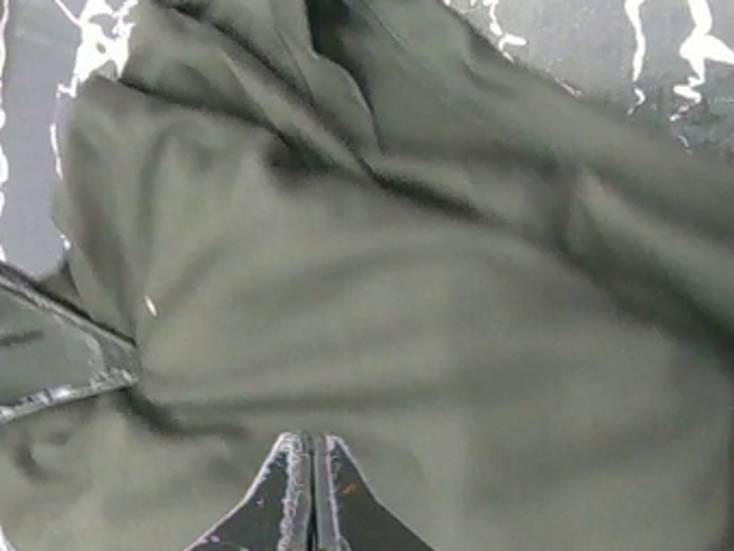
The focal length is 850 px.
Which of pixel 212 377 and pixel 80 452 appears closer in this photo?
pixel 212 377

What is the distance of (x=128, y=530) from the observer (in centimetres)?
27.3

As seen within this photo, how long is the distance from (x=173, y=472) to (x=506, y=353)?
11.5cm

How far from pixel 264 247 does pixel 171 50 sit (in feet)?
0.30

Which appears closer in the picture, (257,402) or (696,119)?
(696,119)

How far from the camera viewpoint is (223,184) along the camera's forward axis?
0.27 metres

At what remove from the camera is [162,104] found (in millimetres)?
292

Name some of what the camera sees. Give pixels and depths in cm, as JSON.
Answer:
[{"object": "black t-shirt", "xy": [486, 316], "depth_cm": 22.5}]

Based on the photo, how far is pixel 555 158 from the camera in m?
0.23

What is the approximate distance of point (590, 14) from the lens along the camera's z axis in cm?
23.7

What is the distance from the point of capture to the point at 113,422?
10.99 inches

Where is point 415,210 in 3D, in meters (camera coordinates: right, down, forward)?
(0.013, -0.018, 0.242)

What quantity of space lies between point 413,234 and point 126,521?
136mm

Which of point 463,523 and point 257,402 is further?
point 257,402

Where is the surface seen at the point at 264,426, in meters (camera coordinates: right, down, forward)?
(-0.031, 0.046, 0.254)

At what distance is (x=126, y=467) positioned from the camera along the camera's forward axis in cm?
27.3

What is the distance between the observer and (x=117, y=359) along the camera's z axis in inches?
10.84

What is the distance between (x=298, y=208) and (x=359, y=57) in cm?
5.3
